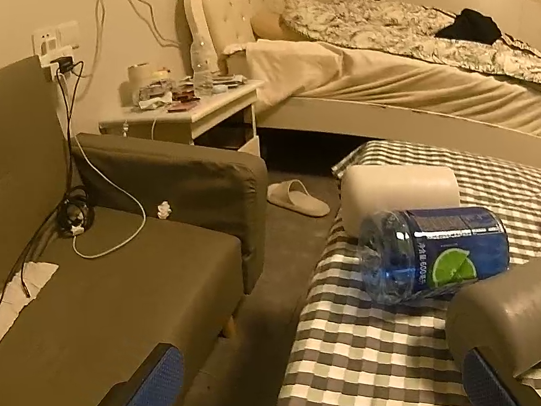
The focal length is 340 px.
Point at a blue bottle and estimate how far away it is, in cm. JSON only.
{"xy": [416, 253], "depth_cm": 22.3}
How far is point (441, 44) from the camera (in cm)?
111.9
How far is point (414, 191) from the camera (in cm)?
28.4
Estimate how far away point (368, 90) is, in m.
1.179
